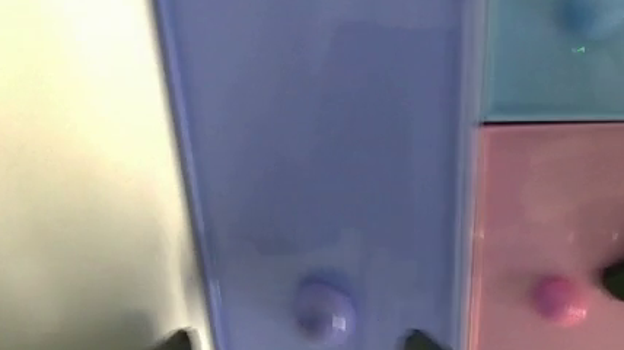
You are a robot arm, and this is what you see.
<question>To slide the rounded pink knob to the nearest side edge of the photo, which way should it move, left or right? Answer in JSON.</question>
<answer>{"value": "right"}</answer>
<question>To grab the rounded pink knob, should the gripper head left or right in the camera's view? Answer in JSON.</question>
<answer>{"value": "right"}</answer>
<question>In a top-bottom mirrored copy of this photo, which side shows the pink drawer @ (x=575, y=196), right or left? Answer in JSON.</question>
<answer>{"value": "right"}</answer>
